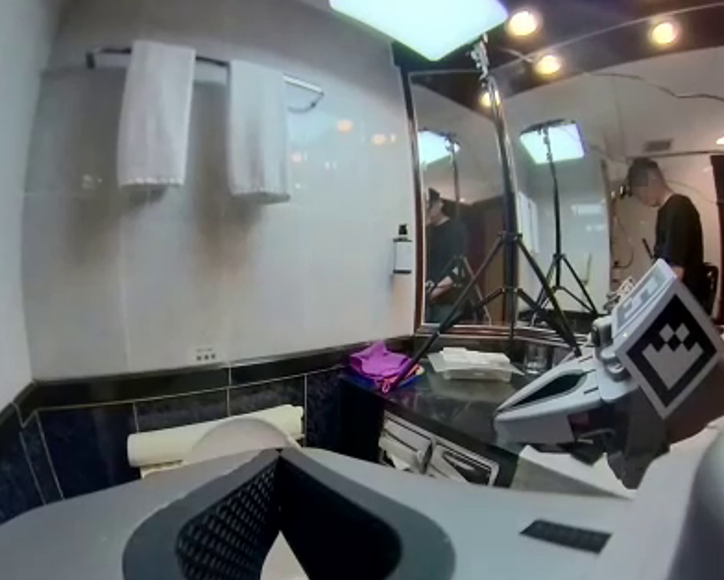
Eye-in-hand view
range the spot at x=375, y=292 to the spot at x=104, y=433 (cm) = 86.7
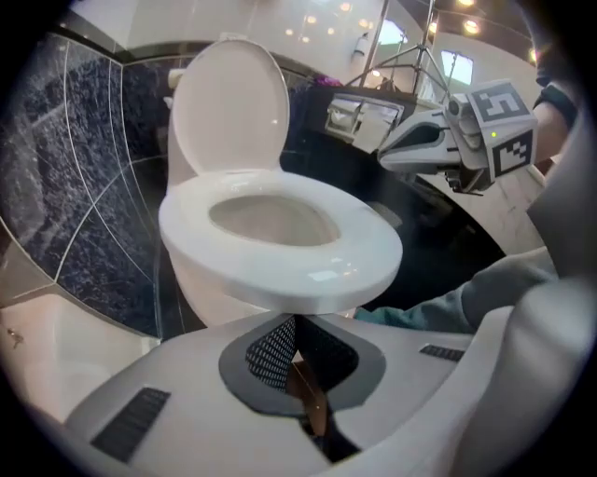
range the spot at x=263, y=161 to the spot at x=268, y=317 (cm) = 47.6
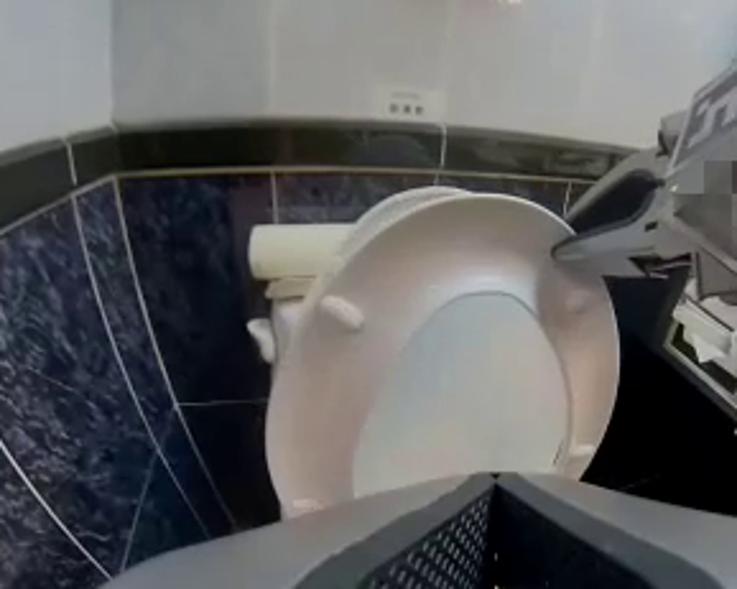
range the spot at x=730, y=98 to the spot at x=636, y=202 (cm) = 11.9
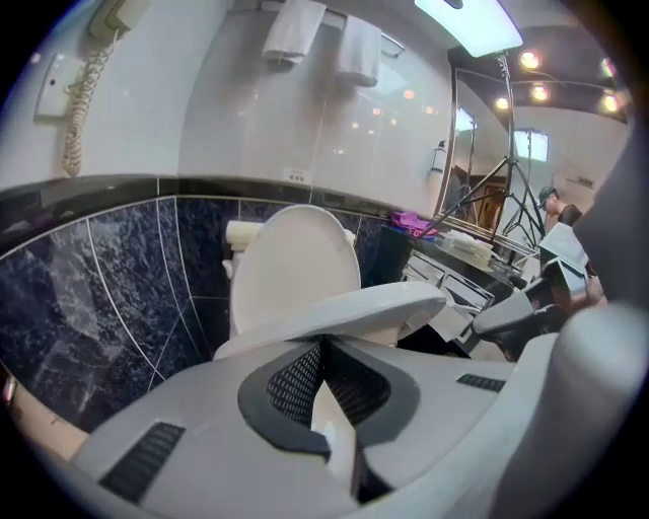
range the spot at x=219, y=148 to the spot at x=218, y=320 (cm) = 70.5
